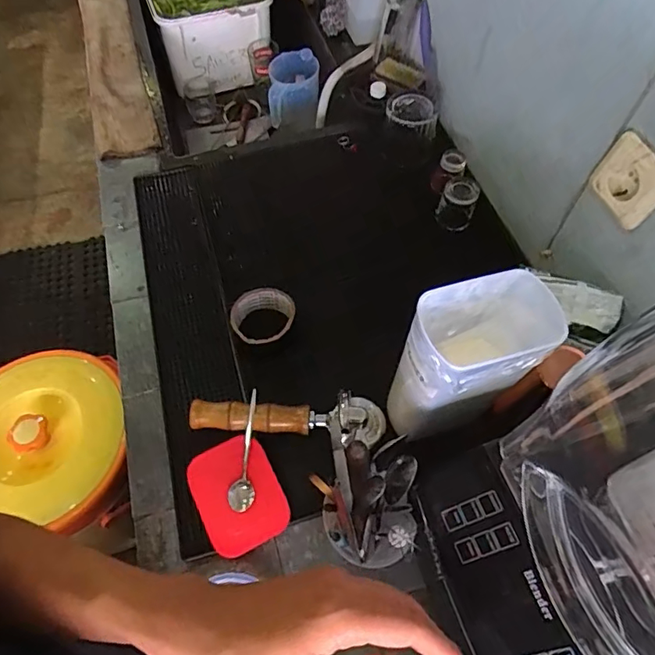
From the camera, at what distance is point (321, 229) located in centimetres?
103.6

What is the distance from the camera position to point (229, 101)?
1243 mm

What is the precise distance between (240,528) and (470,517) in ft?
0.82

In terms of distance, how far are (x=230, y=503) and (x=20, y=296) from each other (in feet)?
5.29

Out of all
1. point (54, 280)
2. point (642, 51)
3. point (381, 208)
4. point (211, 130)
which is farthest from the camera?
point (54, 280)

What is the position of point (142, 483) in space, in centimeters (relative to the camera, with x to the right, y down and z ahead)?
(-21.4, 18.0, 57.7)

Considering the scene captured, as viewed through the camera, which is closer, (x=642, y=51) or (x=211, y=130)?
(x=642, y=51)

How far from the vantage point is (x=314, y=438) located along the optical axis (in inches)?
25.69

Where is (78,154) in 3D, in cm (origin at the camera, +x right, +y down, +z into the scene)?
(-102.2, -70.9, 199.1)

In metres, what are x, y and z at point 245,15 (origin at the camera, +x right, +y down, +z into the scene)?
(-0.188, -0.717, 1.117)

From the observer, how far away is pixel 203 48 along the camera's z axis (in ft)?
3.65

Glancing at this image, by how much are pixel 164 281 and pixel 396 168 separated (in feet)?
1.57

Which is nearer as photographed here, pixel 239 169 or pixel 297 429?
pixel 297 429

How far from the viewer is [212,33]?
3.624ft

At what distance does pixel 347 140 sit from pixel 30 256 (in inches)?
58.26

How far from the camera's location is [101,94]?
0.89m

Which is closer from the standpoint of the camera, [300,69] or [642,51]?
[642,51]

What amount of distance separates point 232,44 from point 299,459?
0.98 metres

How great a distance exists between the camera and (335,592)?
28.8 centimetres

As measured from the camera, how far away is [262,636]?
27.6 centimetres

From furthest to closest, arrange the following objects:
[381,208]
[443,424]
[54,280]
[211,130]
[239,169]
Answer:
[54,280], [211,130], [381,208], [239,169], [443,424]

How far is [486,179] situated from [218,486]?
65.8cm

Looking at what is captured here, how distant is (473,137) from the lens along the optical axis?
845 mm
